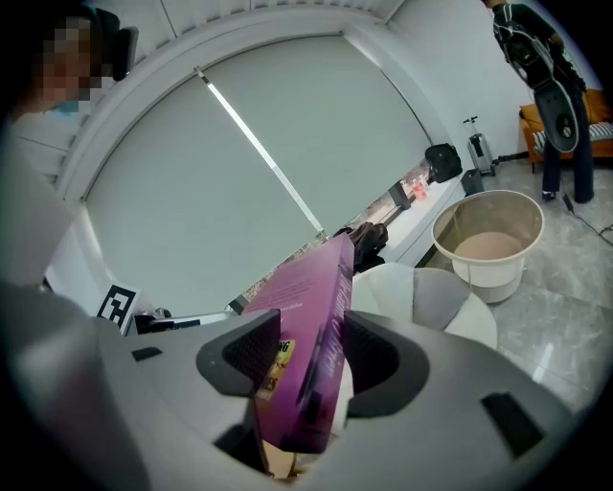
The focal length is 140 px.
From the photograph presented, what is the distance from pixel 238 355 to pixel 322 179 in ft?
3.326

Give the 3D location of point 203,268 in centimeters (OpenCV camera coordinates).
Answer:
(-72.8, 18.8, 84.1)

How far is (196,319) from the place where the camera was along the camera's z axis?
12.1 cm

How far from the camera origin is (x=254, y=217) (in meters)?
0.880

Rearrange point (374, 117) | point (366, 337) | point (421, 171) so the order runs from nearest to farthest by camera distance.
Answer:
point (366, 337) → point (374, 117) → point (421, 171)

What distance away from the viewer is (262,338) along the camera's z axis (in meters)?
0.073

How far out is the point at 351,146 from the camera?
966 millimetres

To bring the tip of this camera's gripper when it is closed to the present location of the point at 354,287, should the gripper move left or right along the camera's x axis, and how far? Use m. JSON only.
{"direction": "right", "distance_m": 0.239}

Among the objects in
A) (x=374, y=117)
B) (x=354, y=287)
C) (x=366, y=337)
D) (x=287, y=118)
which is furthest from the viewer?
(x=374, y=117)

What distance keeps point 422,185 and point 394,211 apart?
40.0cm

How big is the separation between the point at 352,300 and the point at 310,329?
697 mm

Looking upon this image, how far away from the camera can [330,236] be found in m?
1.000

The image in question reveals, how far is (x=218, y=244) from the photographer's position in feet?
2.782

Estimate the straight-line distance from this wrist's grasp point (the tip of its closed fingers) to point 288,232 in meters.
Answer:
0.851

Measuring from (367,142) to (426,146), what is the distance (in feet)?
2.824

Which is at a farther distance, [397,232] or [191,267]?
[397,232]

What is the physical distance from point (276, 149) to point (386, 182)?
0.884 m

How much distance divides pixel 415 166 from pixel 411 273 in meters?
1.155

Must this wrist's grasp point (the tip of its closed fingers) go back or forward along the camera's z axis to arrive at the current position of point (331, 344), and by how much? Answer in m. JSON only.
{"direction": "back", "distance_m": 0.023}

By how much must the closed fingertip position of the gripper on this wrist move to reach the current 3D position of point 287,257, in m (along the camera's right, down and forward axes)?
(-0.149, 0.056, 0.851)

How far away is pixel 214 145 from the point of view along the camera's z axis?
2.494ft

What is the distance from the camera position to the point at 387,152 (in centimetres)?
104.2

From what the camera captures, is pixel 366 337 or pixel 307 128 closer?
pixel 366 337

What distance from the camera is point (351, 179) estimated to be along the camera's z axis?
99.2 cm

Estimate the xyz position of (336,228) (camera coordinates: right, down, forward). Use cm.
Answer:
(17.9, -8.8, 100.5)

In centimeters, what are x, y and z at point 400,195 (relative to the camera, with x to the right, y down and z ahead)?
(79.8, -41.0, 113.9)
